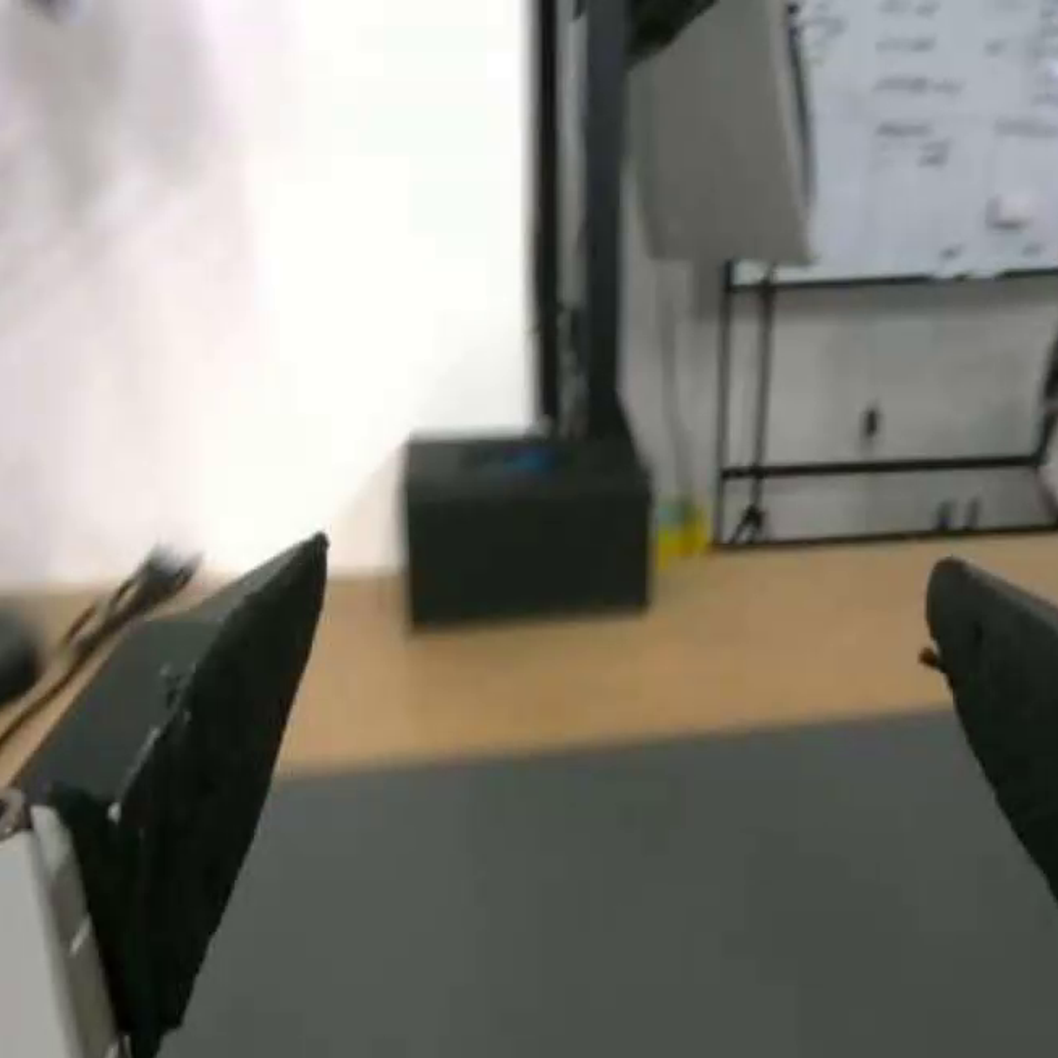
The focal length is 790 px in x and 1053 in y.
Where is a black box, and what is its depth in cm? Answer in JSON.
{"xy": [524, 528], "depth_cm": 62.6}
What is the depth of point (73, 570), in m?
0.731
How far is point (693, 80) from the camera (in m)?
1.700
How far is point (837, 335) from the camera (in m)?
3.077
